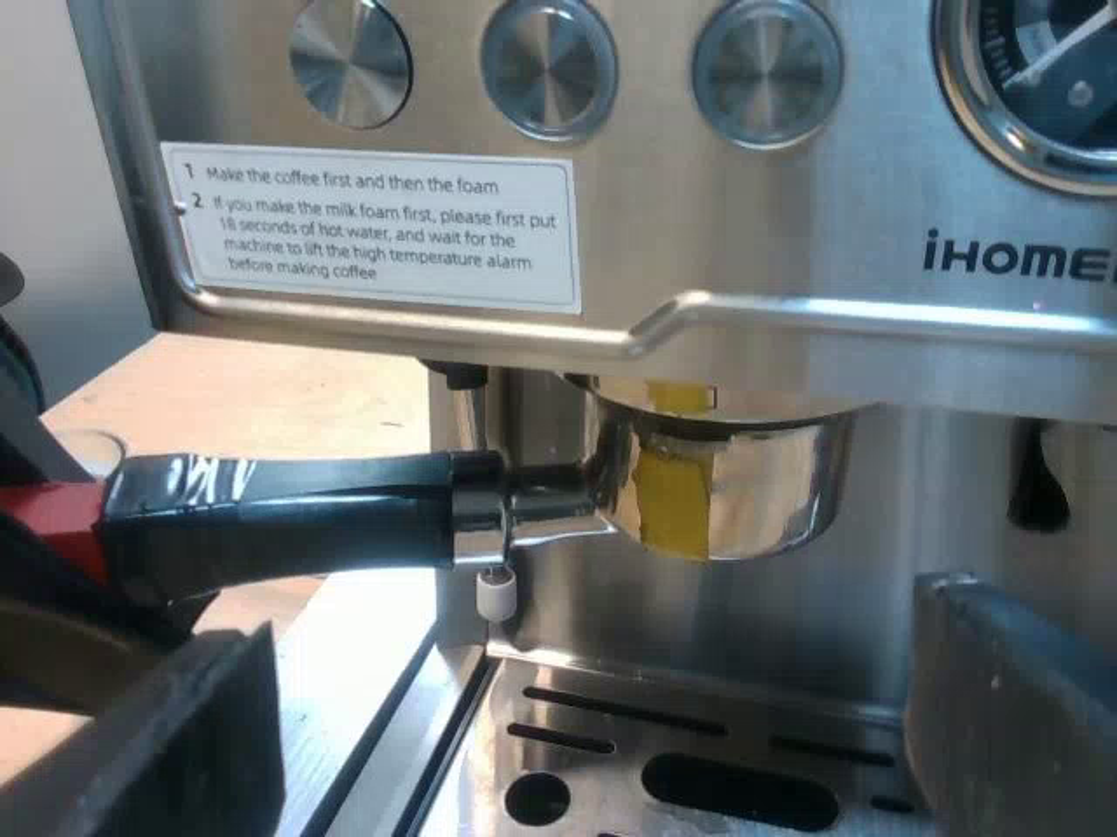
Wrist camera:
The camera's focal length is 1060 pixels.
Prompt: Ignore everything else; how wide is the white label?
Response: Approx. 1.0 inches

